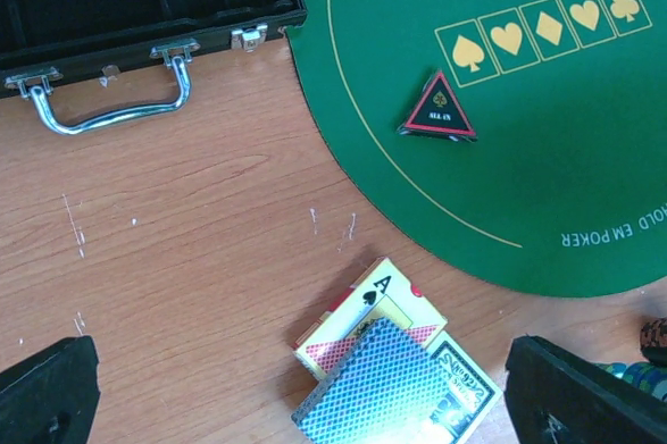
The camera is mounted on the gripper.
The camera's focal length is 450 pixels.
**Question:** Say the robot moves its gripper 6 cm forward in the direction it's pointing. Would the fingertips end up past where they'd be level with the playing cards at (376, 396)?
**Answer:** No

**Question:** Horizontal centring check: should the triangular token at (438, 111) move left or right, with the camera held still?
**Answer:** Left

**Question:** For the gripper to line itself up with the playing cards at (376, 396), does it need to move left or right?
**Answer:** Right

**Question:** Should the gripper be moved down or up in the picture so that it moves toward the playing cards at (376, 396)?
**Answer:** Down

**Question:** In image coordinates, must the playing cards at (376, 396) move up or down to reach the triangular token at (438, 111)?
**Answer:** Up

